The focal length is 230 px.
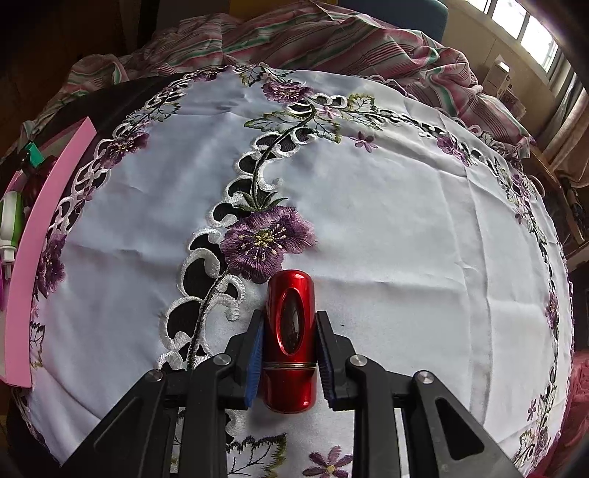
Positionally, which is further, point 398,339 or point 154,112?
point 154,112

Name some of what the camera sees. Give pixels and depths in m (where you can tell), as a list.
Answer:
- oval window (291, 335)
- purple embroidered flower (267, 243): 0.142 m

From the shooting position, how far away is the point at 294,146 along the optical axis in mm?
183

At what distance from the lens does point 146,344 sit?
10.6 cm

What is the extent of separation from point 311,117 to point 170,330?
0.753 ft

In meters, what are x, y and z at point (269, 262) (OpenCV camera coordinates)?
(-0.012, 0.003, 0.137)

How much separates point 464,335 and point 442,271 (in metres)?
0.054

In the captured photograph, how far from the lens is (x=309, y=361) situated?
0.100 meters

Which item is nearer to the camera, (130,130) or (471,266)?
(471,266)

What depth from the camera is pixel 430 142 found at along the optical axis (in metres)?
0.216

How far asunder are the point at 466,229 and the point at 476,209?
0.045 meters

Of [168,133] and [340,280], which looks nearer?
[340,280]

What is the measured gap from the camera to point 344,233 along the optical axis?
15.1 cm

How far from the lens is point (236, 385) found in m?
0.068

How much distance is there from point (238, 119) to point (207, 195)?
0.102 meters

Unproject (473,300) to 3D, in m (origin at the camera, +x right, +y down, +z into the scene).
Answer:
(0.153, 0.036, 0.139)

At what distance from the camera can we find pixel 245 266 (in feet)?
0.439

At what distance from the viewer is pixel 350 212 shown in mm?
160
